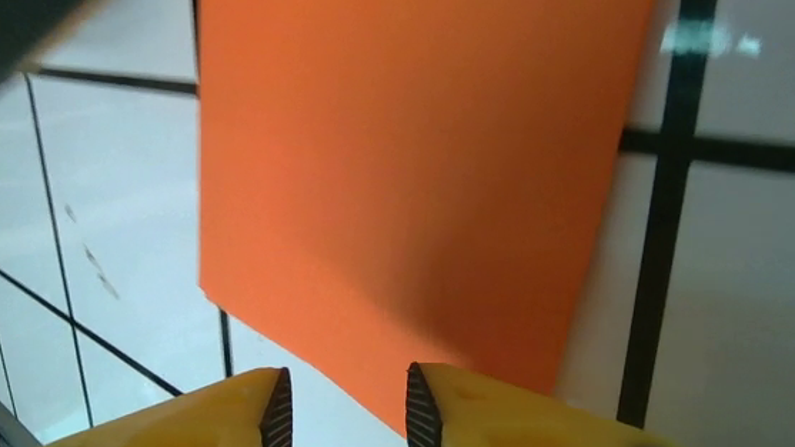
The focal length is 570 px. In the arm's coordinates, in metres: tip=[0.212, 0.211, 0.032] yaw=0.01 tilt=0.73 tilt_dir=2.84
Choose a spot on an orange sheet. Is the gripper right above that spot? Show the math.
Orange sheet: pixel (426, 14)
Spot straight below the gripper: (424, 338)
Offset right in the picture: about 0.001 m
Offset up in the picture: about 0.060 m
Picture right, in the arm's axes = (cos(yaw), sin(yaw)) = (cos(0.01), sin(0.01)) = (1.000, 0.010)
Picture up, in the arm's axes = (-sin(yaw), cos(yaw)) = (-0.010, 1.000)
Move = offset right * picture right + offset up * picture up = 0.001 * (1.000, 0.010) + 0.060 * (-0.010, 1.000) = (0.000, 0.060) m
Target = tip + move = (0.212, 0.211) + (0.000, 0.060) = (0.212, 0.271) m
Distance to move = sqrt(0.000^2 + 0.060^2) = 0.060 m
Lined up (within 0.02 m)? 0.060 >= 0.02, so no
